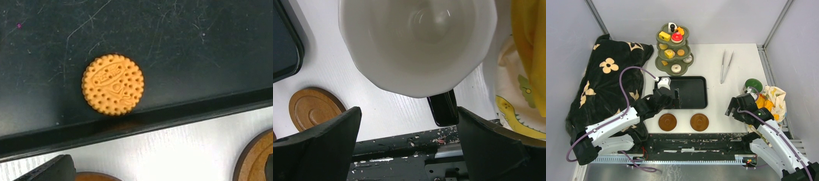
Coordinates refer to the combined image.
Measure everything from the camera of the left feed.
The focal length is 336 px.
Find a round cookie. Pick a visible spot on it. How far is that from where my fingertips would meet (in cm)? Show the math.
Where the fingertips would meet: pixel (169, 162), depth ≈ 14.9 cm
Round cookie: pixel (112, 83), depth ≈ 26.3 cm
Forward = object depth - fingertip depth = 26.3 - 14.9 = 11.4 cm
Right of the fingertips ≈ -4.6 cm
Down from the fingertips ≈ -4.7 cm
Straight-line distance = sqrt(forward^2 + right^2 + down^2) = sqrt(11.4^2 + (-4.6)^2 + (-4.7)^2) = 13.2 cm
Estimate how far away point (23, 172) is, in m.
0.26
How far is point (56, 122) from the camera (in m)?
0.26
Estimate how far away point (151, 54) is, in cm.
28.3
